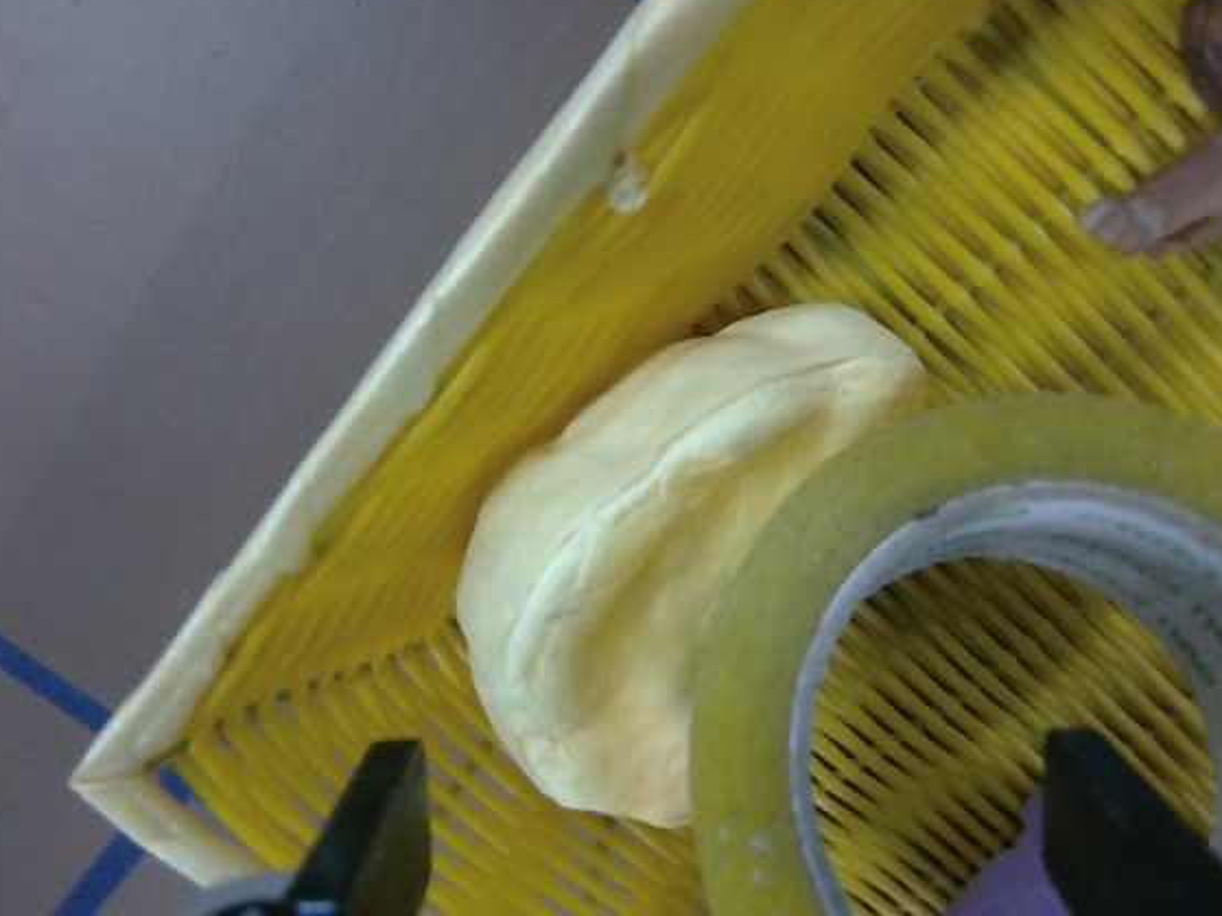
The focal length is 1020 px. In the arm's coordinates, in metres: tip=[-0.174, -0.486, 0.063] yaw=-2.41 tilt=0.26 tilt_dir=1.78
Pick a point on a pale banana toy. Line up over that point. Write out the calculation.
Pale banana toy: pixel (650, 567)
Where the gripper would land: (729, 760)
Error right in the picture ≈ -0.014 m
Error up in the picture ≈ 0.026 m
Picture right, in the arm's axes = (cos(yaw), sin(yaw)) = (cos(-2.41), sin(-2.41)) = (-0.744, -0.668)
Picture up, in the arm's axes = (-sin(yaw), cos(yaw)) = (0.668, -0.744)
Move = error right × picture right + error up × picture up = -0.014 × (-0.744, -0.668) + 0.026 × (0.668, -0.744) = (0.028, -0.010) m
New position = tip + move = (-0.174, -0.486) + (0.028, -0.010) = (-0.146, -0.496) m
Distance to move = √(0.028² + (-0.010)²) = 0.030 m
Lined up before moving (within 0.02 m)? 0.030 ≥ 0.02, so no
